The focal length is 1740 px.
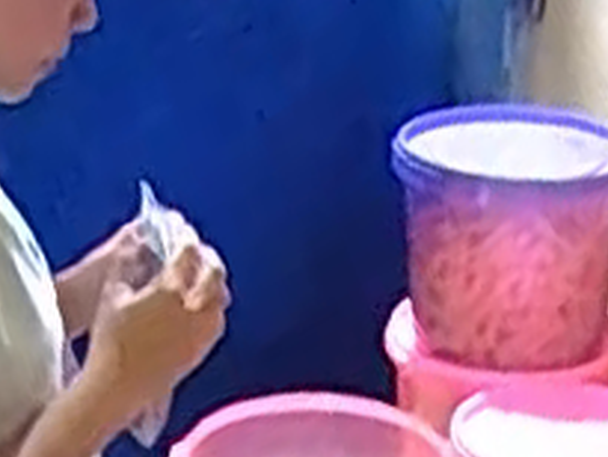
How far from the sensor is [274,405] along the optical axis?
1.435m

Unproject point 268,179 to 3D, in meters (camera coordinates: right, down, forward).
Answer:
(-0.028, -0.038, 1.353)

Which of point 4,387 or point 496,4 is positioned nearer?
point 4,387

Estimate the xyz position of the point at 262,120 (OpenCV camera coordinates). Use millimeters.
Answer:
(-31, -81, 1307)

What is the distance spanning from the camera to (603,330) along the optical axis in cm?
153.1

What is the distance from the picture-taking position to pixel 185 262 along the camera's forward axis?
1.156 meters

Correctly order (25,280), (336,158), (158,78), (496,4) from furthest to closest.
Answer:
(496,4), (336,158), (158,78), (25,280)

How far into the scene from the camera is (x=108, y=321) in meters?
1.151

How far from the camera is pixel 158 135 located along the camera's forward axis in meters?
1.237

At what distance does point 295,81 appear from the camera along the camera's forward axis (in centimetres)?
133.9

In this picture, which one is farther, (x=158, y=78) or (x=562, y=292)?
(x=562, y=292)

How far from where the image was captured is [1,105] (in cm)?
115.5

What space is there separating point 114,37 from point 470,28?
70.5cm

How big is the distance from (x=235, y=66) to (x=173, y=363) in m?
0.233

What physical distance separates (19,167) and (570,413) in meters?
0.500

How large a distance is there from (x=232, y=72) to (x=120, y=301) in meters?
0.197

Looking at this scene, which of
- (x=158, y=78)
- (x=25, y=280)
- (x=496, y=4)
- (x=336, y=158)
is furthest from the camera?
(x=496, y=4)

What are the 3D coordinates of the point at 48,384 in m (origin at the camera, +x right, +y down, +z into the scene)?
(-0.164, 0.100, 1.121)

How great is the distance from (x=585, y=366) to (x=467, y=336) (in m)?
0.106

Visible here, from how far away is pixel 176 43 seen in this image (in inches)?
46.49

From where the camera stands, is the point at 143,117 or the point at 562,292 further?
the point at 562,292

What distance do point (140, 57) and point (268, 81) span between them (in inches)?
6.21

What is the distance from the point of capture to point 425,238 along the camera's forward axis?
149.8 cm
